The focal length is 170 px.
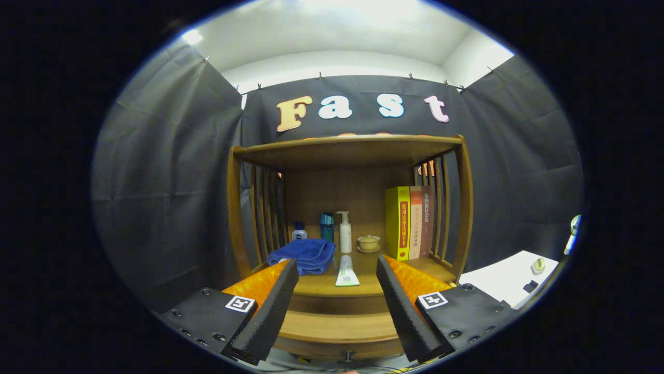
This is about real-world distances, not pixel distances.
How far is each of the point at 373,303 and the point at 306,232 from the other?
0.421m

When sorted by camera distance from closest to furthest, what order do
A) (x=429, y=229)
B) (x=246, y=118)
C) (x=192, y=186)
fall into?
(x=429, y=229)
(x=192, y=186)
(x=246, y=118)

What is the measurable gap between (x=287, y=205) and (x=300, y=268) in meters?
0.352

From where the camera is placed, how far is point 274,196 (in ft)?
1.907

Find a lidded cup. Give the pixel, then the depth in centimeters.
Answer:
(368,243), 57.9 centimeters

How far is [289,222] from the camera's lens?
692 millimetres

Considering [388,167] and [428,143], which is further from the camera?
[388,167]

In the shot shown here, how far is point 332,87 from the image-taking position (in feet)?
4.485

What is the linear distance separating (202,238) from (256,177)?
604 millimetres

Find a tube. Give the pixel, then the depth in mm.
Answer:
(347, 272), 396 mm

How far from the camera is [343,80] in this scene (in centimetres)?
137.4

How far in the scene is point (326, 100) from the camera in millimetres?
1349

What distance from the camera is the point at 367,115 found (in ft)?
4.308

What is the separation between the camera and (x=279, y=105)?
1.363 metres

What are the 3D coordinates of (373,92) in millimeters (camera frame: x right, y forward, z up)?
(350, 1332, 1110)

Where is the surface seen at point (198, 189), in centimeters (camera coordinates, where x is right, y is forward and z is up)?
(-74.0, 68.9, 2.8)

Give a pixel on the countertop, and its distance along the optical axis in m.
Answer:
[332,287], 0.350 m

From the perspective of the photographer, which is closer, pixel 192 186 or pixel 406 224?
pixel 406 224

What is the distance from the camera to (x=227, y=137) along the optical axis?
99.2 centimetres

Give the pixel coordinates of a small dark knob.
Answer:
[347,356]

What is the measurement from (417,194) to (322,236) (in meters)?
0.384

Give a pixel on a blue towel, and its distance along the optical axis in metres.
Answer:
(303,256), 0.447 metres
